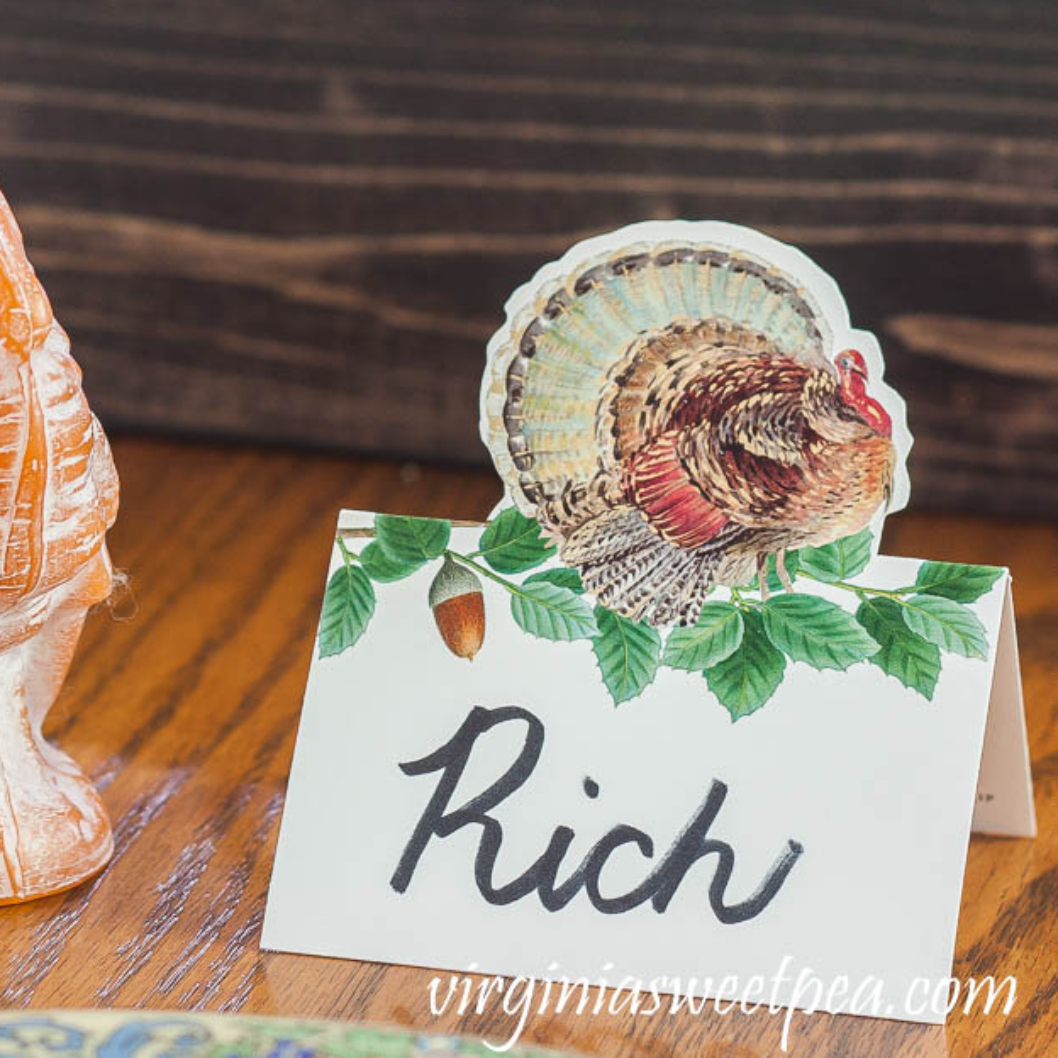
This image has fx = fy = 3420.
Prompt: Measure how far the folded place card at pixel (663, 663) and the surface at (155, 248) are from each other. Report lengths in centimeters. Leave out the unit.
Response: 19.8

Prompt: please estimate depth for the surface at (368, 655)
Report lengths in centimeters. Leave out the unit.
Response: 42.9

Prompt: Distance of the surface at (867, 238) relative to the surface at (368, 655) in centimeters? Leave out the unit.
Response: 16.3

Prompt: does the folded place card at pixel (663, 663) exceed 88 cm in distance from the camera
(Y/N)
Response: N

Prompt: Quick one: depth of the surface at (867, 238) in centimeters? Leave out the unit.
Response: 55.8

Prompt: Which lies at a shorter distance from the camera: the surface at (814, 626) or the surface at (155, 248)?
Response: surface at (814, 626)

